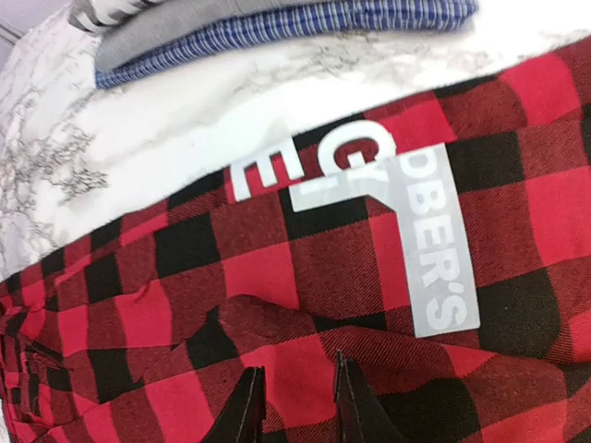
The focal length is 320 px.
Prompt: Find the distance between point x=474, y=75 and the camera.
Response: ~5.4in

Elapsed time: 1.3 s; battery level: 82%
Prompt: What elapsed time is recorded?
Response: The recorded elapsed time is 1.3 s.

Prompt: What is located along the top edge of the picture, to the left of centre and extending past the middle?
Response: A stack of folded fabrics

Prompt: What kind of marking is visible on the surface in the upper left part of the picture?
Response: Grey marble-like veining

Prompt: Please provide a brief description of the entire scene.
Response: A large red and black checked cloth lies across a white, grey-veined marble-look surface, with pale cut-out letter shapes resting on or attached to it. Folded fabrics are stacked at the top of the view. The dark tips of a gripper are visible at the bottom edge.

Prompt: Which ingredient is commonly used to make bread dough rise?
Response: Yeast

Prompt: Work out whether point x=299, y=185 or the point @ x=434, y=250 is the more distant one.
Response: point x=299, y=185

